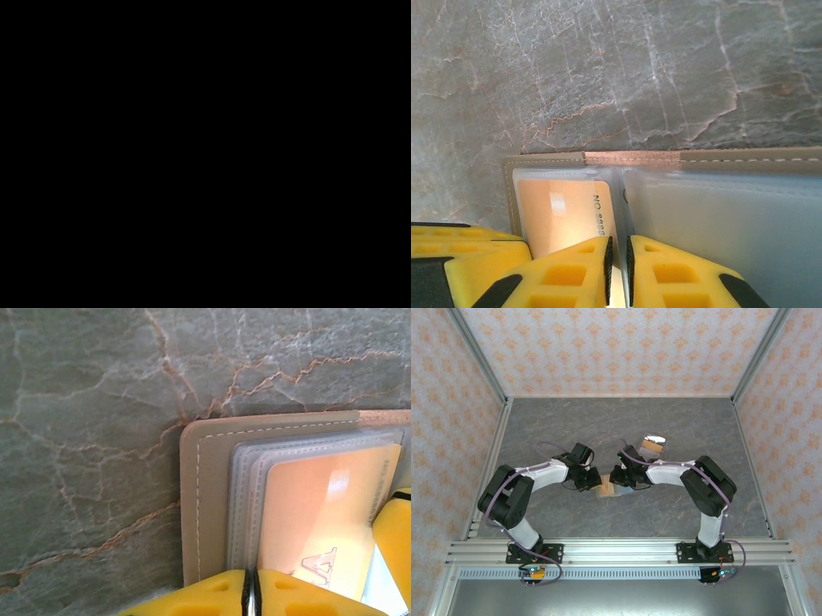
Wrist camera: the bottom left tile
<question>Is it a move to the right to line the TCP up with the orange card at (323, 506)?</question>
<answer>yes</answer>
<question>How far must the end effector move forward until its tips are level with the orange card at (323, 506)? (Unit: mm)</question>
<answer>13 mm</answer>
